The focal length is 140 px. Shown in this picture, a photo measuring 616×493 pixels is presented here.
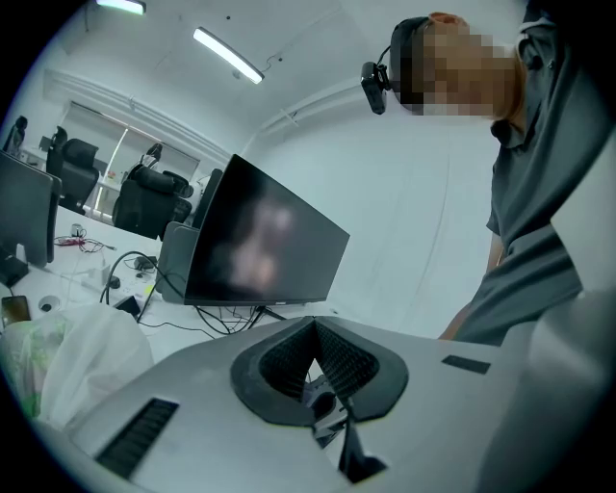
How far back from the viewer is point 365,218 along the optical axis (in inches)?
43.47

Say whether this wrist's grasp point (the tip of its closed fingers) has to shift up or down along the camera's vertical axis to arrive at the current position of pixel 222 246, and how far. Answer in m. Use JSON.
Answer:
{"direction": "up", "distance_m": 0.051}

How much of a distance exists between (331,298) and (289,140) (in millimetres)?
2760

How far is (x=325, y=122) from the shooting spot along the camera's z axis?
1822mm

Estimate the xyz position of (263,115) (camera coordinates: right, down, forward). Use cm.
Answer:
(-90.4, -255.9, 222.0)

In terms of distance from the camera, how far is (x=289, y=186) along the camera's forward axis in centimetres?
187.8

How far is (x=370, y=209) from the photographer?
109.5 cm

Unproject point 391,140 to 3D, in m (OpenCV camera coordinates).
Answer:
(0.784, -1.007, 1.105)

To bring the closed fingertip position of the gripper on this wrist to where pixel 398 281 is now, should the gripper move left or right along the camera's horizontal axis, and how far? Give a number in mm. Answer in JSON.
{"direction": "right", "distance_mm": 564}

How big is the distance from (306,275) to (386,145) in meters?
1.41

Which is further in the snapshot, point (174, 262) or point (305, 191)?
point (305, 191)

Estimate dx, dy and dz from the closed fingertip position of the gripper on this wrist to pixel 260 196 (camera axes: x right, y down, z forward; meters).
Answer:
(-0.130, -0.174, 0.232)

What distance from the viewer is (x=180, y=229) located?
31.2 centimetres

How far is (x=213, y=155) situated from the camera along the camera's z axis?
2.23 m

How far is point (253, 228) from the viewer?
0.35 metres

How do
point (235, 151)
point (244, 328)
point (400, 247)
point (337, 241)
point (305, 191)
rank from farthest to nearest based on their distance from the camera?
point (235, 151), point (305, 191), point (400, 247), point (337, 241), point (244, 328)

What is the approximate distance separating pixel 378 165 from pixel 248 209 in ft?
4.20

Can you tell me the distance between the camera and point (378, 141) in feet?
3.90

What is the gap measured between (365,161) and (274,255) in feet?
4.36

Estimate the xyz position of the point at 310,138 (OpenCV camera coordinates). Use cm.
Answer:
(1.7, -163.9, 193.3)

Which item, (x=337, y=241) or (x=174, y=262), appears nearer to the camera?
(x=174, y=262)

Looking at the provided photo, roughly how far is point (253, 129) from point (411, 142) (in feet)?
9.07

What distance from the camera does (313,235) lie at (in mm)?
519

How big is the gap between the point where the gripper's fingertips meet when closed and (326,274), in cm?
55.5

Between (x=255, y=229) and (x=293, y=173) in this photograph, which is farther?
(x=293, y=173)

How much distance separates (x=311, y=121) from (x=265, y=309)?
9.235ft

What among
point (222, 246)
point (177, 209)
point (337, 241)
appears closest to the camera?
point (222, 246)
